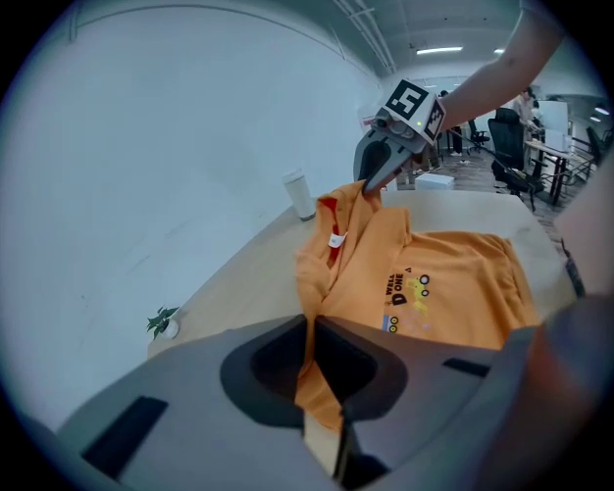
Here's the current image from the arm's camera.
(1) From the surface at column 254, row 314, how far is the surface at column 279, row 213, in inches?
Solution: 21.5in
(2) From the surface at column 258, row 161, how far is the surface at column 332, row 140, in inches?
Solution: 30.5in
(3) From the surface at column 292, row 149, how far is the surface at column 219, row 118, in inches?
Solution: 16.9in
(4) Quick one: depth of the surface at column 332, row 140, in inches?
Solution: 41.7in
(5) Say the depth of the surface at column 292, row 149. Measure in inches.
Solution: 30.1in
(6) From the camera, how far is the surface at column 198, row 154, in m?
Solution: 0.420m
